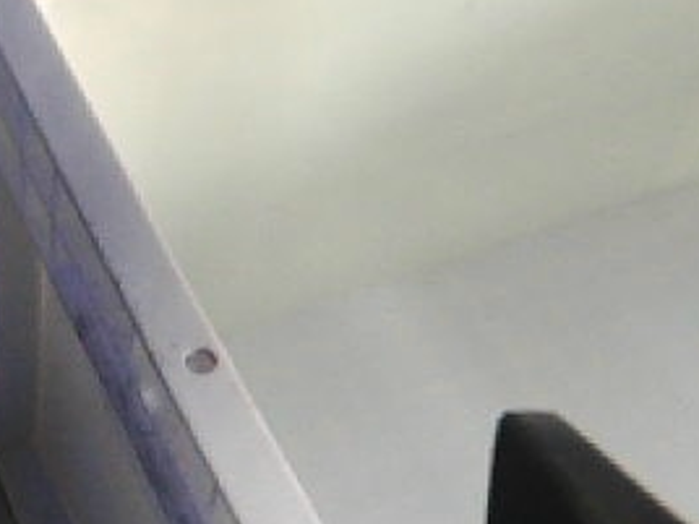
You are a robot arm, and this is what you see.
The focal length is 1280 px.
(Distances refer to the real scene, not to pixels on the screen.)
distance from the spot at pixel <528, 204> to the spot at pixel <220, 308> is roughly 14.7 cm
distance from the spot at pixel <353, 43> to the spot at pixel <632, 517> is roughly 32.3 cm
distance from the spot at pixel <512, 366> to the spot at pixel <629, 488> is roughly 43.0 cm
In this photo, of the spot at pixel <629, 488> and the spot at pixel <512, 366>, the more distant one is the spot at pixel <512, 366>.
The photo places the spot at pixel <632, 517> at a depth of 10.1 cm.
Looking through the camera, the spot at pixel <16, 100> is about 29.2 cm away.
Along the camera's viewing axis, the spot at pixel <528, 204> is 55.9 cm out.
